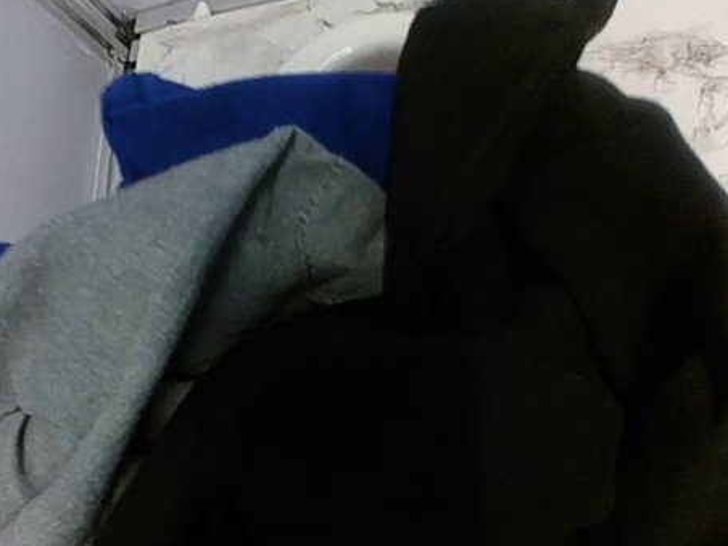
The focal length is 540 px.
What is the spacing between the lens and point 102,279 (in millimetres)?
115

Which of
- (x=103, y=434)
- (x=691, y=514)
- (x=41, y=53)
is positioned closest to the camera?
(x=691, y=514)

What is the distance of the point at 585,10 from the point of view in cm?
11.7

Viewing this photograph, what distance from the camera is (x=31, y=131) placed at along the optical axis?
0.35 m

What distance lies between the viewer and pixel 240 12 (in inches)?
14.42

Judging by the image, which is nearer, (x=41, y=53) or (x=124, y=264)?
(x=124, y=264)

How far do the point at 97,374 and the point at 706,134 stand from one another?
0.34 meters

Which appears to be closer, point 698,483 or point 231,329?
point 698,483

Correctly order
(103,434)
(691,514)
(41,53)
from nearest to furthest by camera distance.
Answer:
(691,514), (103,434), (41,53)

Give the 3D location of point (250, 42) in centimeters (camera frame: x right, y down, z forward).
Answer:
(-8.0, -16.4, 35.8)

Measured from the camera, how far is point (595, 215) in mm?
121

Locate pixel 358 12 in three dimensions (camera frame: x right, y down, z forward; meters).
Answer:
(-0.004, -0.180, 0.346)

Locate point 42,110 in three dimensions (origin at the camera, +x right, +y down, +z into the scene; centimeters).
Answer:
(-24.6, -12.8, 35.6)

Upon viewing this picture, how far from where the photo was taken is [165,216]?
11.2 centimetres

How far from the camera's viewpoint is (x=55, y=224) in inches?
4.69

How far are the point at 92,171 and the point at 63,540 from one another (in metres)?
0.35

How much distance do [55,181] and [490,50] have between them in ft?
1.19

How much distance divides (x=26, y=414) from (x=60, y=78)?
1.120 ft

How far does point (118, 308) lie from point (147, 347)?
0.044 ft

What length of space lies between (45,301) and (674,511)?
0.499 feet

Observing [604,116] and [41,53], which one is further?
[41,53]

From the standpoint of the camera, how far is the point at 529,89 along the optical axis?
0.12 metres

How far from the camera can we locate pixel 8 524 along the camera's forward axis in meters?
0.13
